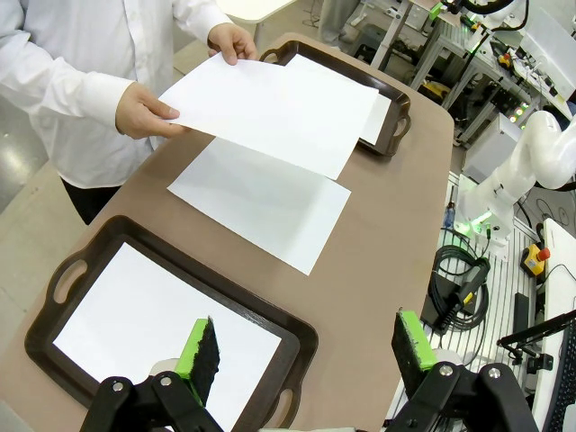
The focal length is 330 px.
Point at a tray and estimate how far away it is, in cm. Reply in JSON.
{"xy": [289, 364], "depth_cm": 46.6}
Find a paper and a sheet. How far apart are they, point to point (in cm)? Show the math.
Paper: pixel (284, 207), depth ~ 60.2 cm
Sheet: pixel (302, 117), depth ~ 44.5 cm
Gap across the image ~ 12.4 cm
Depth gap = 60.2 - 44.5 = 15.7 cm
Total distance = sqrt(gap across the image**2 + depth gap**2) = sqrt(12.4**2 + 15.7**2) = 20.0 cm
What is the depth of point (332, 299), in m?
0.538
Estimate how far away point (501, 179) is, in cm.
75.1
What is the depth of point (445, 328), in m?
0.688
